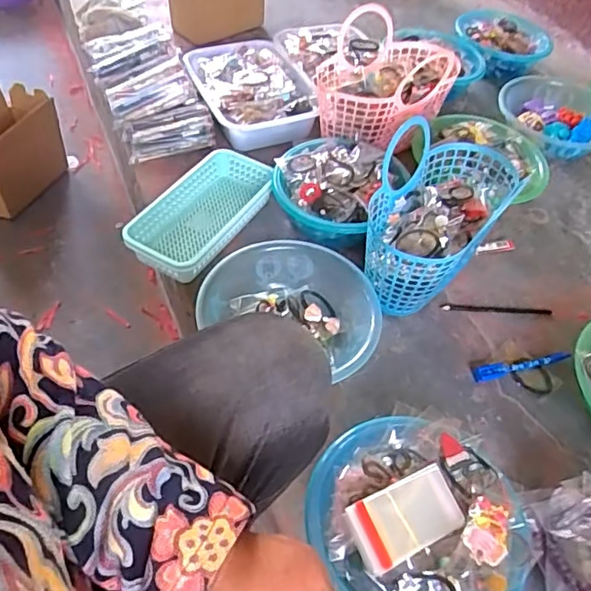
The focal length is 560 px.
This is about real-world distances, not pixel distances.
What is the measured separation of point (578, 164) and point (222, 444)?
1012 millimetres

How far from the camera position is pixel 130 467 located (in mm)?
313

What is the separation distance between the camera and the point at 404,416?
0.64 meters

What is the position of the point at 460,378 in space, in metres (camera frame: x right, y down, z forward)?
(0.230, 0.116, 0.774)

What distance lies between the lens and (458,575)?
54.3 centimetres

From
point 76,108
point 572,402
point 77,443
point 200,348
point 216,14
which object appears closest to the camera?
point 77,443

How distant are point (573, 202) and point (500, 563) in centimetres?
75.3

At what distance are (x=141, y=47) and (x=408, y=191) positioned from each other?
63.1cm

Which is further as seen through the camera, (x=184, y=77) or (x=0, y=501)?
(x=184, y=77)

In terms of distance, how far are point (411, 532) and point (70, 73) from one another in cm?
144.7

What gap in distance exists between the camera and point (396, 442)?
0.62 metres

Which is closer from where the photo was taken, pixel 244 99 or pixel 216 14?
pixel 244 99

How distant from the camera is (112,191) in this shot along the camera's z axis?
1219 millimetres

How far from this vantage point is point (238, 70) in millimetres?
1089

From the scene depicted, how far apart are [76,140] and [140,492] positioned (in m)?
1.22

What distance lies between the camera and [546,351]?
812mm

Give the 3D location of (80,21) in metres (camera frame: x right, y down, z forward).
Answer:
(-0.494, -0.631, 1.278)

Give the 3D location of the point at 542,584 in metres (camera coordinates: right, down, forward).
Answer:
(0.273, 0.320, 0.615)

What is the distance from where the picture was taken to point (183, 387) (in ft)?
1.51

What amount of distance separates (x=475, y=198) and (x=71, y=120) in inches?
40.21

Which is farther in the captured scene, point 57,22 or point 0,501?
point 57,22

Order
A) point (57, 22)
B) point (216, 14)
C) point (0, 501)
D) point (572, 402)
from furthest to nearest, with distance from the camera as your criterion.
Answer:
point (57, 22)
point (216, 14)
point (572, 402)
point (0, 501)

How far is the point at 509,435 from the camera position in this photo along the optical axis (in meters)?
0.73
